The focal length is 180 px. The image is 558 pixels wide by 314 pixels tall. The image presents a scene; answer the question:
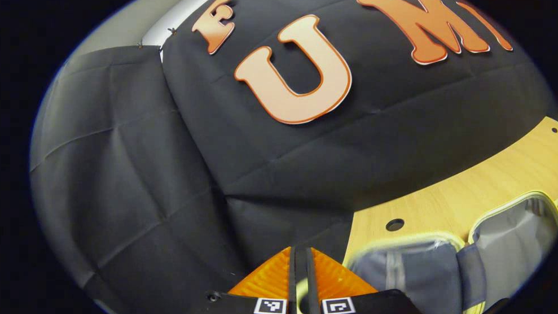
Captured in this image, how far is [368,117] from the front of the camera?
444mm

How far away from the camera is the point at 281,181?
63.8cm

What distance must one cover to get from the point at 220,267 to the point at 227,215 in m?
0.244

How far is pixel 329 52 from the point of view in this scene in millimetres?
395

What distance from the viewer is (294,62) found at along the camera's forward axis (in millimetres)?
457

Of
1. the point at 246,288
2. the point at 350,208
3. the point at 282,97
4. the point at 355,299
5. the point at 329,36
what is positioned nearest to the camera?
the point at 355,299

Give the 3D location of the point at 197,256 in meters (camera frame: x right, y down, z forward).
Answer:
(-0.300, 0.381, 0.495)

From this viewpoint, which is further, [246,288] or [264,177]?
[264,177]

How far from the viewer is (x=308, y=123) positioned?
0.521m

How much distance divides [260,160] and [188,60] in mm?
609

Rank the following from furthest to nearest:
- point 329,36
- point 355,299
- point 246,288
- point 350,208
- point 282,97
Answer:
point 350,208 > point 282,97 > point 329,36 > point 246,288 > point 355,299

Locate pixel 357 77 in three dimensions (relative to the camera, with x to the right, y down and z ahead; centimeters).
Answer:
(20.1, -24.7, 40.5)

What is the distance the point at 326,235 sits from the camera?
63.2 centimetres

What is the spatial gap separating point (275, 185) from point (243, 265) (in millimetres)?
399

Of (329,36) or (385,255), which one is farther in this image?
(329,36)

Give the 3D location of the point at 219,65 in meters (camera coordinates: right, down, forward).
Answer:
(-0.234, -0.392, 0.578)

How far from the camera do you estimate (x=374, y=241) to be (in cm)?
37.9

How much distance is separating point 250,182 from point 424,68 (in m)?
0.719

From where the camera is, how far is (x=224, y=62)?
56.4 centimetres

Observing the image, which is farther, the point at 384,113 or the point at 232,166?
the point at 232,166

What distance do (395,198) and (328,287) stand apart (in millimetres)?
589

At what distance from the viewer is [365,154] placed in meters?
0.495

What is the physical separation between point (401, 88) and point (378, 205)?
1.470ft
